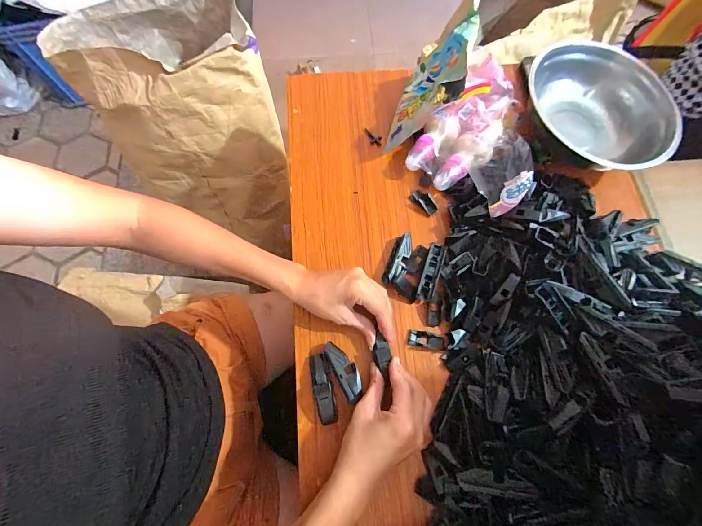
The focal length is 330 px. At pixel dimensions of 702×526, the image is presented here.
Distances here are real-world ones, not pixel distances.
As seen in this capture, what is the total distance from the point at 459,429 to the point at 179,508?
0.330m

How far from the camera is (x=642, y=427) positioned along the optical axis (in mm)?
295

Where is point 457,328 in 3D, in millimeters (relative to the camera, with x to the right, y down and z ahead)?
(126, 78, 391)

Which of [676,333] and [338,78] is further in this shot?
[338,78]

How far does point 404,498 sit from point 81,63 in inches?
32.58

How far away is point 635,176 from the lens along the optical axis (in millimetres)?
469

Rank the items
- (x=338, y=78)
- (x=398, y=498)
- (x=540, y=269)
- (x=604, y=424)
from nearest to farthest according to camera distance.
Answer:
(x=604, y=424)
(x=398, y=498)
(x=540, y=269)
(x=338, y=78)

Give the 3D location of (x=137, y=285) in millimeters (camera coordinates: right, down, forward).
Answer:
(-452, 48, 698)

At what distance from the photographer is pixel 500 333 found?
374mm

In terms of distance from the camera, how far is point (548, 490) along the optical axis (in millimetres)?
303

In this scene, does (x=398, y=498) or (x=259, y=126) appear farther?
(x=259, y=126)

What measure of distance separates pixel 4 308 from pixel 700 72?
42.76 inches

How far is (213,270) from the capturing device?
364 mm

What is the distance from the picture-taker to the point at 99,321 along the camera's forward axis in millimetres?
284

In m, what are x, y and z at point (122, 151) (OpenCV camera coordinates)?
(-0.497, -0.243, 0.717)

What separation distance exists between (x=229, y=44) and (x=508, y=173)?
0.504 m

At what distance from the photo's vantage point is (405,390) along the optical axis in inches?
12.71

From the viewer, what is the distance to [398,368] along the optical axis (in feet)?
1.155

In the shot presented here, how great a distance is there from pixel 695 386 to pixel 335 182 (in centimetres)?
43.2

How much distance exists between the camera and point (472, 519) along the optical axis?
1.038ft

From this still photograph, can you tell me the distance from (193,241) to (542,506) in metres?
0.423

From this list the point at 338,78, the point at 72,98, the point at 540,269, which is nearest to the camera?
the point at 540,269

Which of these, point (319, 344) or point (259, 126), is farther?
point (259, 126)
